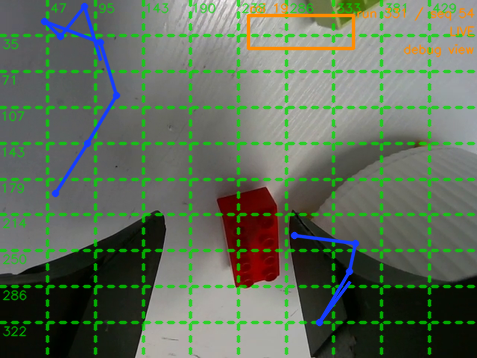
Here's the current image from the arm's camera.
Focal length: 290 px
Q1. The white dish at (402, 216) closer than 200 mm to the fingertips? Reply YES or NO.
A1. YES

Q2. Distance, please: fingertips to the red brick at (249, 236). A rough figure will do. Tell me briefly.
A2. Roughly 29 mm.

